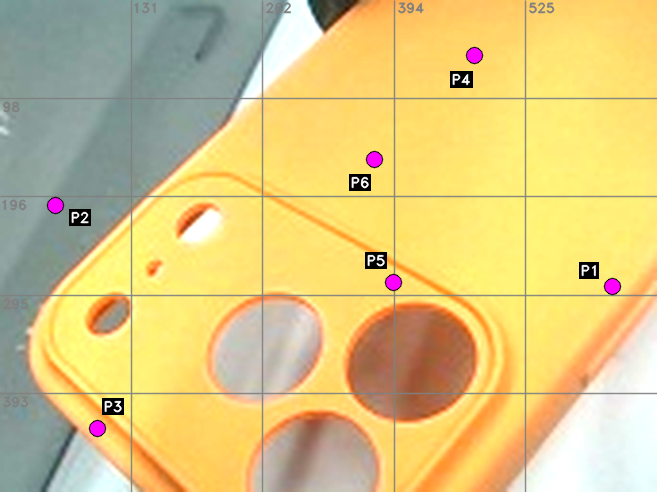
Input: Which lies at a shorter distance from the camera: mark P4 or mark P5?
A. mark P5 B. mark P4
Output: A
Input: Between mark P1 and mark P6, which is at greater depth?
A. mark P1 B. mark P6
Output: B
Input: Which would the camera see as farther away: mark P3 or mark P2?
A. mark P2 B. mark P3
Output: A
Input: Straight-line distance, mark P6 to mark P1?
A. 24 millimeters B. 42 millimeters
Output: B
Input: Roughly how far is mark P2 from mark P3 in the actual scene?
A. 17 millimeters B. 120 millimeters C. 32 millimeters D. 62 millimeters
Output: B
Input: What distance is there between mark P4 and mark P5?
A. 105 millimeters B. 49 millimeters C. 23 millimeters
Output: B
